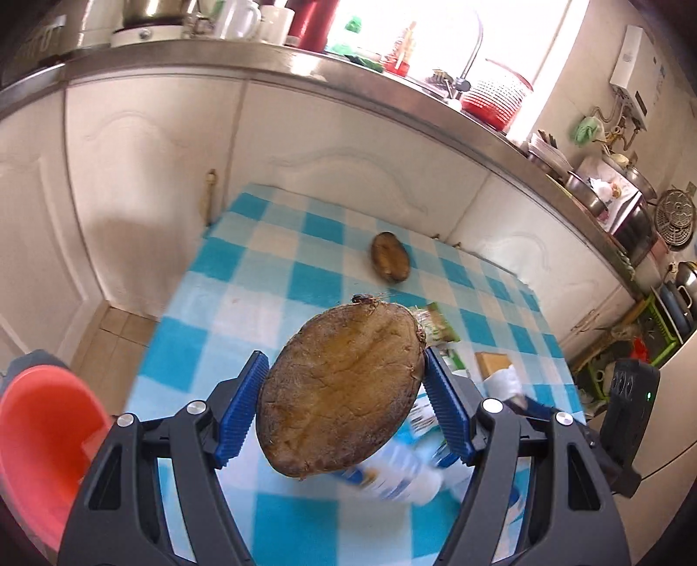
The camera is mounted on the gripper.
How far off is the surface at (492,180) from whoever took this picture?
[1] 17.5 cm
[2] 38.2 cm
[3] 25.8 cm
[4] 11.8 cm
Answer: [2]
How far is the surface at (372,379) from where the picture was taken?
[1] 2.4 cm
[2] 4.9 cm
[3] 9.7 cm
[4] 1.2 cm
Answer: [3]
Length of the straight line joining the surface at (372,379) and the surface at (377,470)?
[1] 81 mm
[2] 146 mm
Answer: [1]
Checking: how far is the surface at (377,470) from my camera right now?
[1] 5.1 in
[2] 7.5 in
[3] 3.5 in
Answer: [1]
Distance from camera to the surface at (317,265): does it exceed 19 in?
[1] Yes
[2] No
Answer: [2]
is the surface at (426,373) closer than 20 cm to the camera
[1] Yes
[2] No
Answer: [1]
